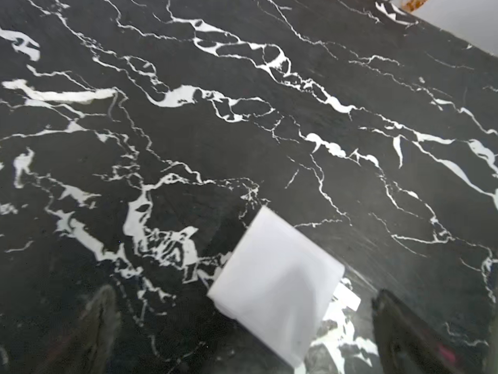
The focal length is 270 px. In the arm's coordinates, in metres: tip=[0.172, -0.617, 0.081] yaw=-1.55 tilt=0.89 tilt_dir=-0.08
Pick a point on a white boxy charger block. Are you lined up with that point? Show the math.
White boxy charger block: at (272, 290)
Spot straight below the gripper: (236, 300)
Error right in the image: about 0.016 m
Error up in the image: about 0.004 m
Image right, in the arm's axes = (cos(yaw), sin(yaw)) = (cos(-1.55), sin(-1.55)) = (0.021, -1.000)
Image up, in the arm's axes = (-sin(yaw), cos(yaw)) = (1.000, 0.021)
Move = error right * image right + error up * image up = 0.016 * (0.021, -1.000) + 0.004 * (1.000, 0.021) = (0.004, -0.016) m
Target = tip + move = (0.172, -0.617) + (0.004, -0.016) = (0.176, -0.633) m
Length of the move = sqrt(0.004^2 + (-0.016)^2) = 0.016 m
Lined up (within 0.02 m)? 0.016 < 0.02, so yes
